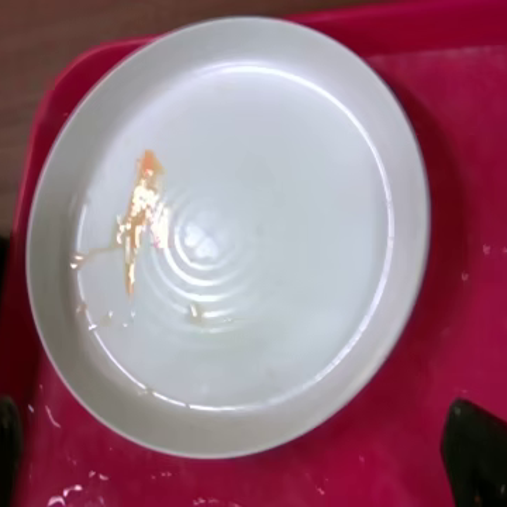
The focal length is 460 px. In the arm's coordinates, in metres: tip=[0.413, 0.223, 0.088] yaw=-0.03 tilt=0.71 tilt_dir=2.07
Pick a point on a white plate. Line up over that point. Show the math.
White plate: at (211, 364)
Where the gripper would land: (317, 381)
Gap right in the picture ≈ -0.049 m
Gap up in the picture ≈ 0.005 m
Picture right, in the arm's axes = (cos(yaw), sin(yaw)) = (cos(-0.03), sin(-0.03)) = (1.000, -0.030)
Picture up, in the arm's axes = (-sin(yaw), cos(yaw)) = (0.030, 1.000)
Move = gap right · picture right + gap up · picture up = -0.049 · (1.000, -0.030) + 0.005 · (0.030, 1.000) = (-0.049, 0.006) m
New position = tip + move = (0.413, 0.223) + (-0.049, 0.006) = (0.364, 0.229) m
Length of the move = √((-0.049)² + 0.006²) = 0.049 m
Lined up to begin with (within 0.02 m)? 0.049 ≥ 0.02, so no
